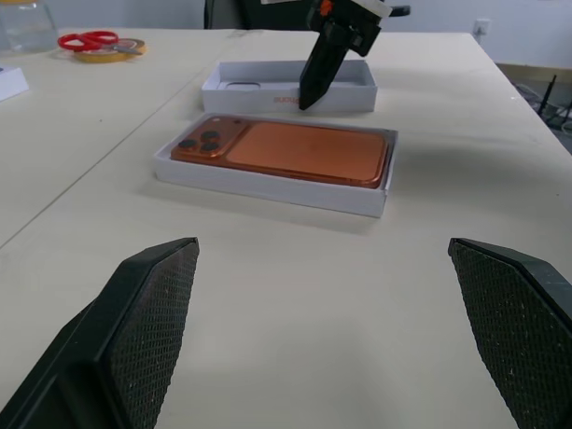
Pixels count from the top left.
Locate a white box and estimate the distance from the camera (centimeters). 272,184, 25.2 cm
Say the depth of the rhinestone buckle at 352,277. I don't see the rhinestone buckle anywhere in the frame.
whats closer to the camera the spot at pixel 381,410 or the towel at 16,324 I can't spot any towel.
